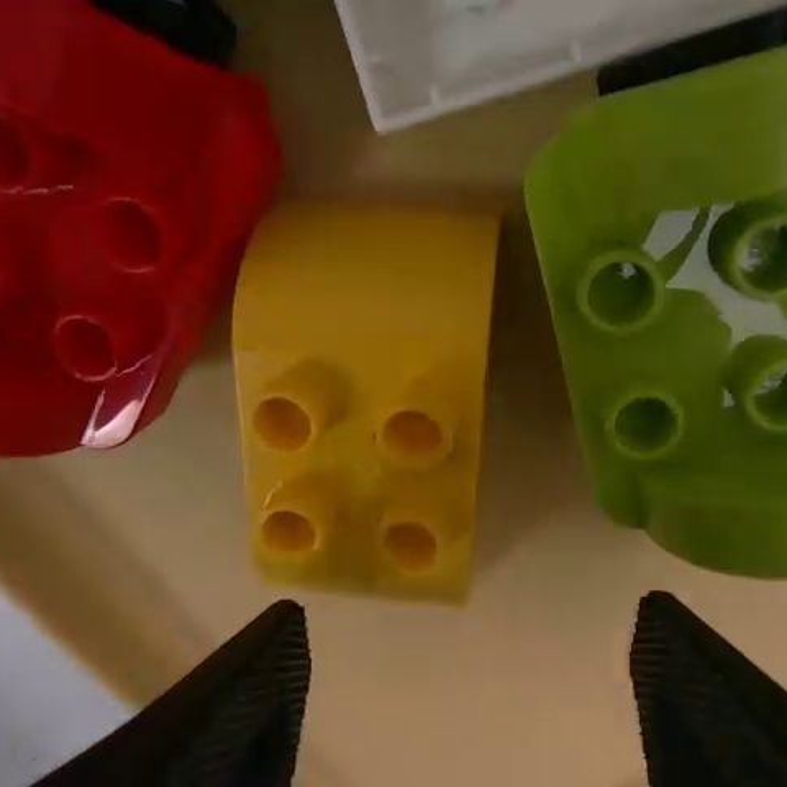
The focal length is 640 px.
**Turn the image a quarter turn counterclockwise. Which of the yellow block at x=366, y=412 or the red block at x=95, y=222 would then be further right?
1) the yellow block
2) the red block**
1

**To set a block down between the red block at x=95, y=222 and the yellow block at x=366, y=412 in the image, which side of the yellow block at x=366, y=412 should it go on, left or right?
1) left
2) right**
1

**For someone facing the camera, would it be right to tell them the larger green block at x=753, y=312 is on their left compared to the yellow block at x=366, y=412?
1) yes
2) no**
1

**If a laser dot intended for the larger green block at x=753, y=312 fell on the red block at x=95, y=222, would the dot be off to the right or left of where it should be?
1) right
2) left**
2

